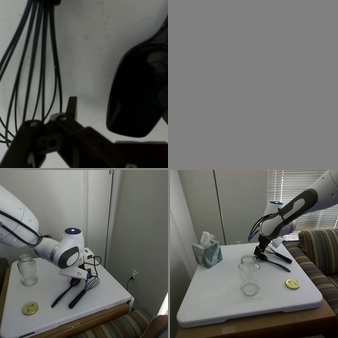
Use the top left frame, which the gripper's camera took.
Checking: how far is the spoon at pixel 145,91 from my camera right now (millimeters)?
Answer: about 134 millimeters
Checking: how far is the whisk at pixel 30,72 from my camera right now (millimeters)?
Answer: about 153 millimeters
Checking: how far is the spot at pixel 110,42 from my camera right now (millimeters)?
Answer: about 134 millimeters
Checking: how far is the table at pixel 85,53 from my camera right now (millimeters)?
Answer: about 141 millimeters
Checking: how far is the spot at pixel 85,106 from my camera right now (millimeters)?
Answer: about 175 millimeters
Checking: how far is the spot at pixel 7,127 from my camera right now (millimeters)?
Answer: about 193 millimeters
